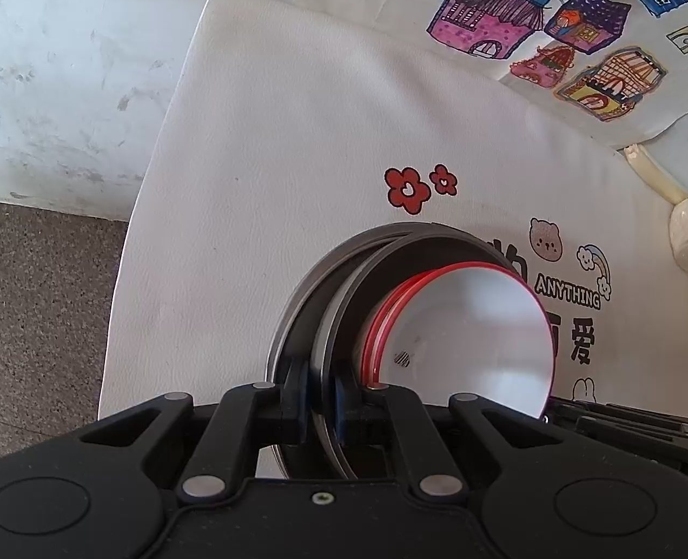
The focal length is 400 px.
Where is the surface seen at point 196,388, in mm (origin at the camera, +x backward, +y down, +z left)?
(-176, 51, 69)

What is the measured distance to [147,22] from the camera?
247 millimetres

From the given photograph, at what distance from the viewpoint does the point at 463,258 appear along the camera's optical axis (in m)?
0.167

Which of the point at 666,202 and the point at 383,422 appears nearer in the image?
the point at 383,422

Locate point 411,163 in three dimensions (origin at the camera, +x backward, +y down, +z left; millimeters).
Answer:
(-244, -72, -43)

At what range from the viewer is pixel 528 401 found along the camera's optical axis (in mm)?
161

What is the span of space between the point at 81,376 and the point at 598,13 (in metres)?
0.920

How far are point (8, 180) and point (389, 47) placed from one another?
27.46 inches

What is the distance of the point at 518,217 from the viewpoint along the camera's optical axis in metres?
0.271

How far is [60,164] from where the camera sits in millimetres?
485

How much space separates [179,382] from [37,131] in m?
0.455

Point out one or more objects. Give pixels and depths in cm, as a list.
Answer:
- white printed tablecloth [292,143]: 21.8 cm
- steel plate [351,289]: 14.2 cm

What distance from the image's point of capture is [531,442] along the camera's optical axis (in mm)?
78

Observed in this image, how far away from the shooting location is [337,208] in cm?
22.1

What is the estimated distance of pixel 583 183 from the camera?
1.026ft

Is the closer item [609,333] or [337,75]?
[337,75]

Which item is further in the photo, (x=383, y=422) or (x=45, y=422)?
(x=45, y=422)

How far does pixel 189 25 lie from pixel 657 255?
0.511m
